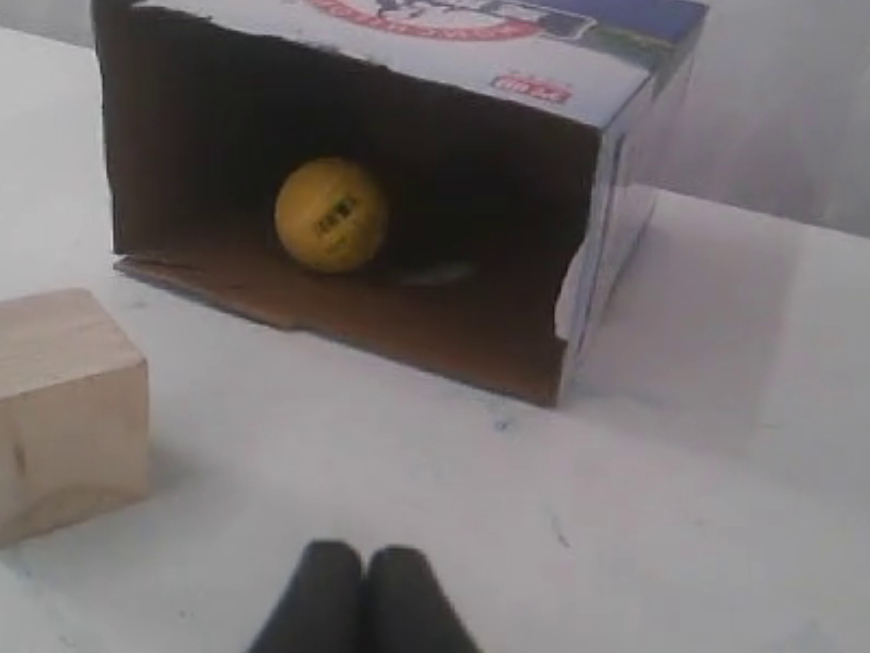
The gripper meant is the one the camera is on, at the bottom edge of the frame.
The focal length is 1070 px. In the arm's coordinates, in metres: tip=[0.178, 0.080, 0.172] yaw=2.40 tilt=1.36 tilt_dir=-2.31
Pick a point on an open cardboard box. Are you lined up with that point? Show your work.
Open cardboard box: at (610, 192)
Where the gripper would land, going straight down: below the image
Error right in the image ~ 0.107 m
Error up in the image ~ 0.323 m
Image right, in the arm's axes = (cos(yaw), sin(yaw)) = (cos(2.40), sin(2.40)) = (-0.737, 0.675)
Image up, in the arm's axes = (-sin(yaw), cos(yaw)) = (-0.675, -0.737)
Move = error right * image right + error up * image up = 0.107 * (-0.737, 0.675) + 0.323 * (-0.675, -0.737) = (-0.297, -0.166) m
Goal = tip + move = (0.178, 0.080) + (-0.297, -0.166) = (-0.119, -0.086) m
Length of the move = sqrt((-0.297)**2 + (-0.166)**2) = 0.340 m
Lined up (within 0.02 m)? 0.340 >= 0.02, so no
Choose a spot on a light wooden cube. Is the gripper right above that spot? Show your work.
Light wooden cube: at (33, 416)
Where the gripper would land, going straight down: below the image
Error right in the image ~ -0.102 m
Error up in the image ~ 0.201 m
Image right, in the arm's axes = (cos(yaw), sin(yaw)) = (cos(2.40), sin(2.40)) = (-0.737, 0.675)
Image up, in the arm's axes = (-sin(yaw), cos(yaw)) = (-0.675, -0.737)
Move = error right * image right + error up * image up = -0.102 * (-0.737, 0.675) + 0.201 * (-0.675, -0.737) = (-0.061, -0.217) m
Goal = tip + move = (0.178, 0.080) + (-0.061, -0.217) = (0.117, -0.137) m
Length of the move = sqrt((-0.061)**2 + (-0.217)**2) = 0.225 m
Lined up (within 0.02 m)? 0.225 >= 0.02, so no
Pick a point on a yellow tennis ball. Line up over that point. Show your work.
Yellow tennis ball: at (331, 218)
Where the gripper would land, going straight down: below the image
Error right in the image ~ -0.008 m
Error up in the image ~ 0.388 m
Image right, in the arm's axes = (cos(yaw), sin(yaw)) = (cos(2.40), sin(2.40)) = (-0.737, 0.675)
Image up, in the arm's axes = (-sin(yaw), cos(yaw)) = (-0.675, -0.737)
Move = error right * image right + error up * image up = -0.008 * (-0.737, 0.675) + 0.388 * (-0.675, -0.737) = (-0.256, -0.291) m
Goal = tip + move = (0.178, 0.080) + (-0.256, -0.291) = (-0.078, -0.211) m
Length of the move = sqrt((-0.256)**2 + (-0.291)**2) = 0.388 m
Lined up before the move (within 0.02 m)? 0.388 >= 0.02, so no
